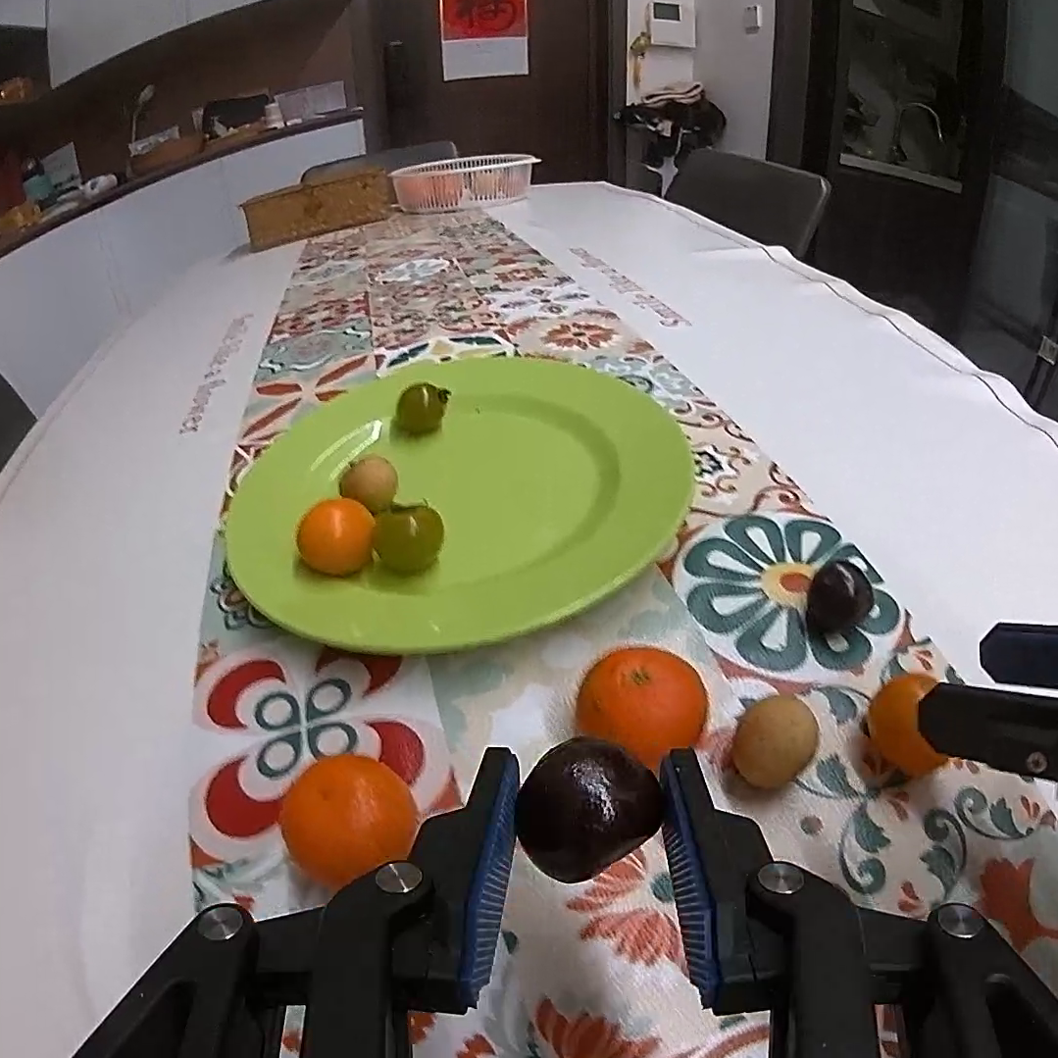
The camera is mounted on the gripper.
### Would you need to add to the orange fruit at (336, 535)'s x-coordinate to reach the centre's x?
Yes.

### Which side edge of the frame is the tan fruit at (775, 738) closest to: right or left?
Right.

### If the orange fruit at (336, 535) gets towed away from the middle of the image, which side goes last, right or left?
Right.

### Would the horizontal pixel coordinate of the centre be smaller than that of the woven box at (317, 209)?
No.

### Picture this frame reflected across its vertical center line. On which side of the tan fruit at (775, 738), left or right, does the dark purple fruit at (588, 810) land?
Right.

